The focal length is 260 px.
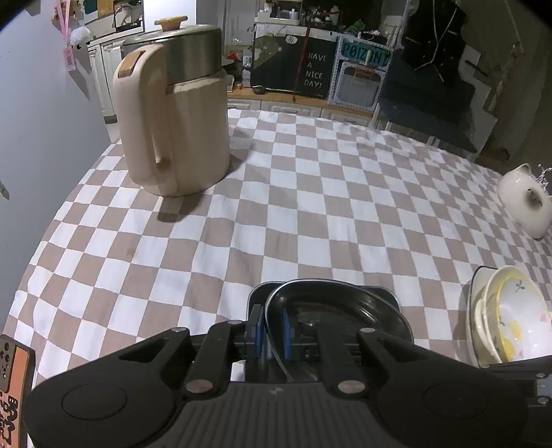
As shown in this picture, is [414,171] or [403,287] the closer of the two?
[403,287]

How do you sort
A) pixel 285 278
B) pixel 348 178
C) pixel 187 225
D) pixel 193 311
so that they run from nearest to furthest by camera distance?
1. pixel 193 311
2. pixel 285 278
3. pixel 187 225
4. pixel 348 178

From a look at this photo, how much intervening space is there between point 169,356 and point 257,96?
6.785ft

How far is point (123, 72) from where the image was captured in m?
0.148

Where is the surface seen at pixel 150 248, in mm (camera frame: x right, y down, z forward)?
(-143, -3, 272)

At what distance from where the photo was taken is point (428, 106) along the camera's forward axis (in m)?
1.469

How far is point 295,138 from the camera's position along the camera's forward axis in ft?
1.416

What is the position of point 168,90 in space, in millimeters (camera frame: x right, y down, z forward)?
(-109, -165, 209)

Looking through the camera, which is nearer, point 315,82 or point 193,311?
point 193,311

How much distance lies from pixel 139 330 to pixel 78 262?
0.131 meters

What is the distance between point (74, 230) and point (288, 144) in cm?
36.6

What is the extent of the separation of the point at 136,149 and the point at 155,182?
4.5cm

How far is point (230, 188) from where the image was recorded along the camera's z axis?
340mm

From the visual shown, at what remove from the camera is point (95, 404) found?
0.044 metres

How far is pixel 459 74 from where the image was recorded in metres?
1.197

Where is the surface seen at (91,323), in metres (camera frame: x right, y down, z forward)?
(-0.192, 0.075, 0.211)

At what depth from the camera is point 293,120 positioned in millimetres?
471

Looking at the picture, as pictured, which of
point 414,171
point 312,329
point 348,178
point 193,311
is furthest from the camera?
point 414,171

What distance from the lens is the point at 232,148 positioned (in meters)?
0.397

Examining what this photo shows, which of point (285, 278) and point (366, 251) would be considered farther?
point (366, 251)

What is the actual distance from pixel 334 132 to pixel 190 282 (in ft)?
1.285

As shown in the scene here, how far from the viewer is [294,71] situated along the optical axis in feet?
5.209

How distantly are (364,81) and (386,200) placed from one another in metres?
1.715
